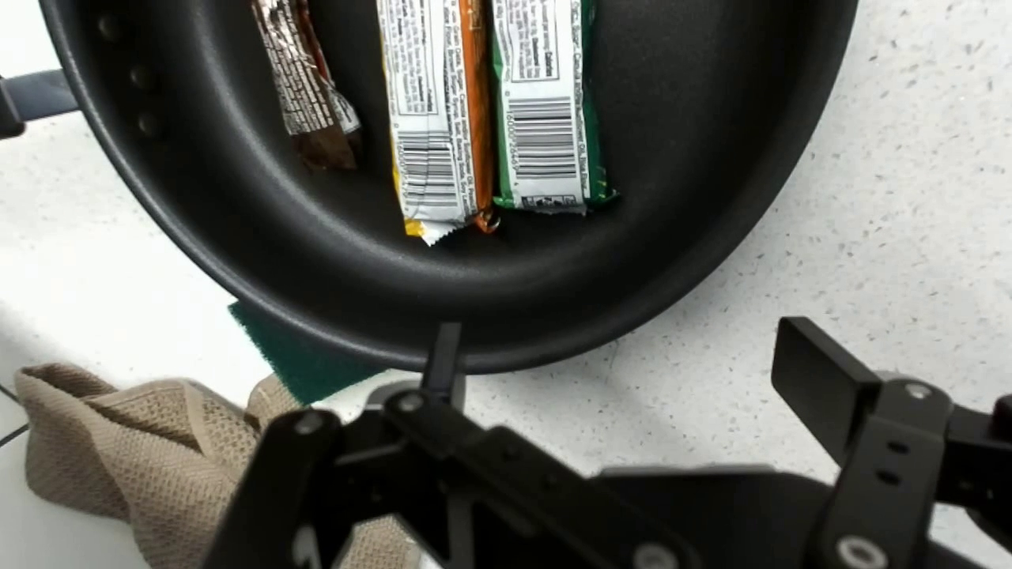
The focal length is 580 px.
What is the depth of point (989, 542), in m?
0.28
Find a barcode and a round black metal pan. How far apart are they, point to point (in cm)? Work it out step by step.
Barcode: at (542, 155), depth ≈ 22.5 cm
Round black metal pan: at (715, 68), depth ≈ 21.9 cm
Difference in the image plane ≈ 7.2 cm
Depth difference = 22.5 − 21.9 = 0.6 cm
Distance = √(difference in the image plane² + depth difference²) = √(7.2² + 0.6²) = 7.2 cm
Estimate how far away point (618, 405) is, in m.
0.30
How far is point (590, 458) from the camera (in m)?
0.32
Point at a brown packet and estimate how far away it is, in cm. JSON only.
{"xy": [318, 111], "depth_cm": 23.7}
